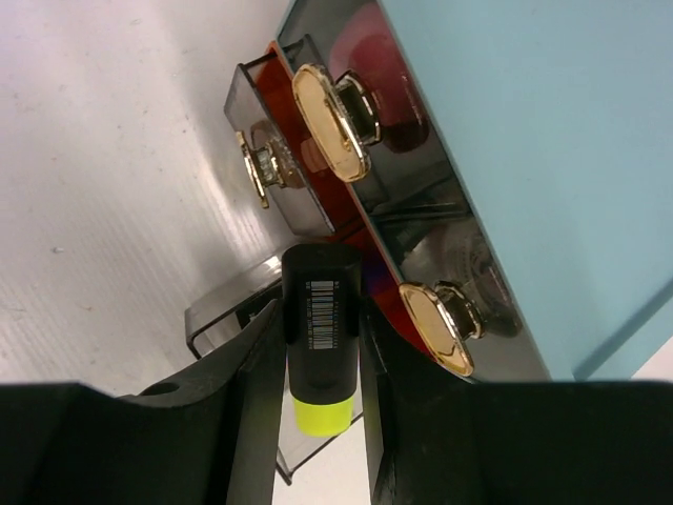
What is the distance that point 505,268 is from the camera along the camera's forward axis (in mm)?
119

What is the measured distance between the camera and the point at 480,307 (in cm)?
14.3

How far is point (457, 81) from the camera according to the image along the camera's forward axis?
11.1 centimetres

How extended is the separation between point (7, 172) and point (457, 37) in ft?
0.677

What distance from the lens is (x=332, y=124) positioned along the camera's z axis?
0.128 meters

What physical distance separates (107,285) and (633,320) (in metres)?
0.230

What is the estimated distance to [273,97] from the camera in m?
0.169

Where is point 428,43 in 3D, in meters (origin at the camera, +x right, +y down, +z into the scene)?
(0.023, -0.055, 0.107)

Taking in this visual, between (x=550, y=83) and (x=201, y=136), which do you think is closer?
(x=550, y=83)

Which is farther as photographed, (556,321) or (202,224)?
(202,224)

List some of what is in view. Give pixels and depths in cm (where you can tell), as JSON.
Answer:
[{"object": "highlighter", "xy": [319, 342], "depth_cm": 13.8}, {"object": "small smoky-clear drawer", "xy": [276, 158]}]

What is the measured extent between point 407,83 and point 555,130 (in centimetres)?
5.0

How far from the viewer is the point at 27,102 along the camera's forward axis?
195mm

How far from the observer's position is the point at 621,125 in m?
0.136

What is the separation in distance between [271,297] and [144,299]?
0.222 ft

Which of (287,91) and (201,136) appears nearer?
(287,91)

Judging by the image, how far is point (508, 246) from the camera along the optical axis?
120 millimetres

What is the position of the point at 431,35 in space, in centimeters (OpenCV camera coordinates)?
(2.4, -5.7, 10.7)
